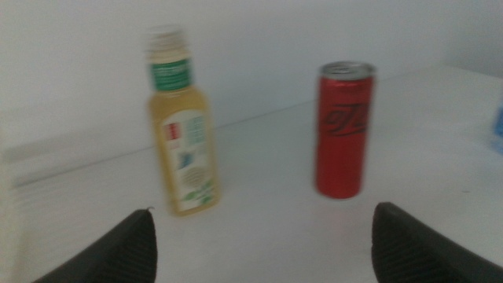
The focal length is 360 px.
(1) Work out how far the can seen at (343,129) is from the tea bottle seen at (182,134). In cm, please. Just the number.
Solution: 16.5
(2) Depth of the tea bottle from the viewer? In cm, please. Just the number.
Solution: 36.9
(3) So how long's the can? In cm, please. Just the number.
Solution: 15.4
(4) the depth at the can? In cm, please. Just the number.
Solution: 36.5
